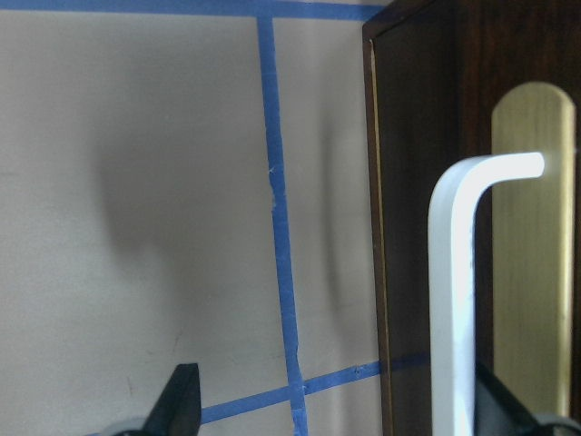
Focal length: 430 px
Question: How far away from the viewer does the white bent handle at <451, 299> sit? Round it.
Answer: 14 cm

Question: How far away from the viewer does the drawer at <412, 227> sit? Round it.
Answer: 25 cm

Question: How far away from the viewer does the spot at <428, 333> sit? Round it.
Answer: 25 cm

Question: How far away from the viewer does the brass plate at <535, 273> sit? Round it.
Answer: 15 cm

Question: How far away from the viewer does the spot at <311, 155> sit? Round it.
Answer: 27 cm

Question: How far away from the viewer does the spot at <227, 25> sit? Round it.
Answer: 24 cm

